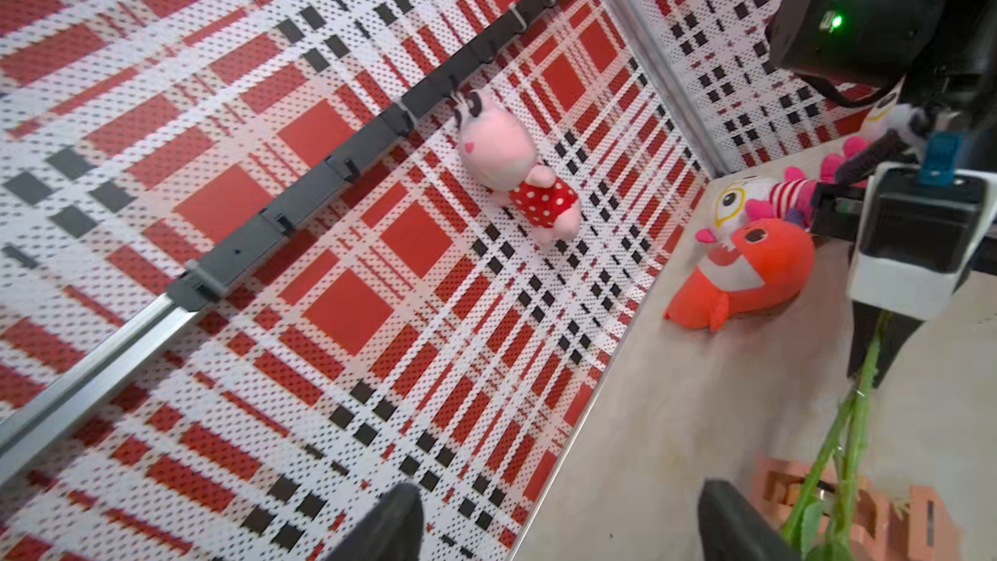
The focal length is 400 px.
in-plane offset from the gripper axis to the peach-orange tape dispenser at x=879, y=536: right 0.22m, down 0.18m
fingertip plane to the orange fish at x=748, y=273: 0.35m
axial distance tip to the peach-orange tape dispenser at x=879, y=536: 0.10m
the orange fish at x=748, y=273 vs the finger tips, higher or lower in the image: higher
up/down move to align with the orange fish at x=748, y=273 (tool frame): down 0.12m
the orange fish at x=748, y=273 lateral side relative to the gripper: right
